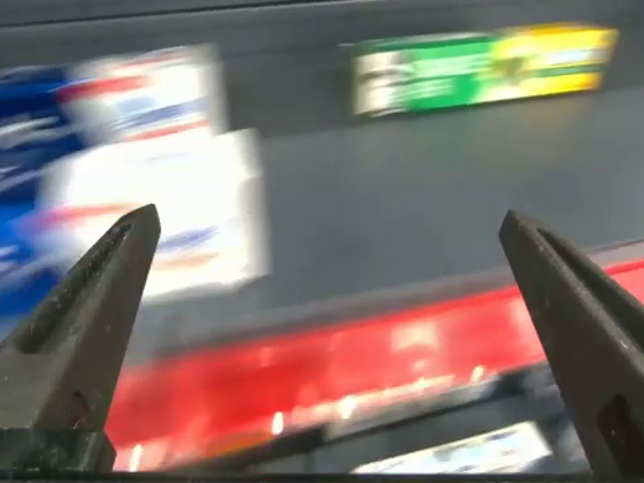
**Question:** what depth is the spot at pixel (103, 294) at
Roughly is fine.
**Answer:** 9 cm

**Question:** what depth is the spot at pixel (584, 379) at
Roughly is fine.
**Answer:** 9 cm

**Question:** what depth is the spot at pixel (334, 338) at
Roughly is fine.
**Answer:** 19 cm

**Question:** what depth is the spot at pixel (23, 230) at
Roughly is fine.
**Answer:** 15 cm

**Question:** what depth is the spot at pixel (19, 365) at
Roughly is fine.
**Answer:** 7 cm

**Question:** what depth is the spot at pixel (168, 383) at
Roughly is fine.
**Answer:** 17 cm

